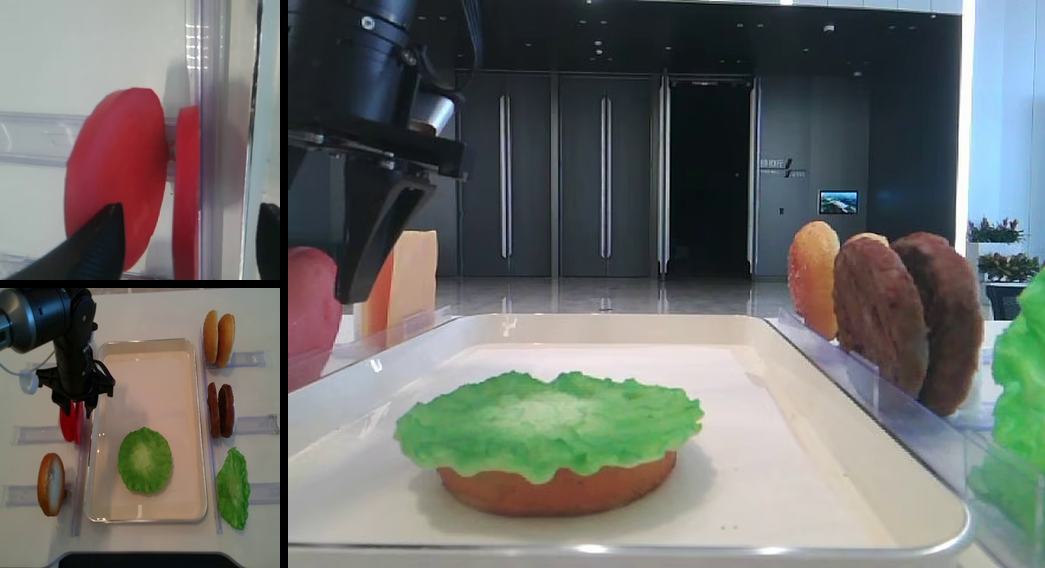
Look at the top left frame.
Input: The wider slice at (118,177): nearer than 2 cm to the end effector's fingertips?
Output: No.
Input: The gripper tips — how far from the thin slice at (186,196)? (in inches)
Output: Distance is 0.8 in.
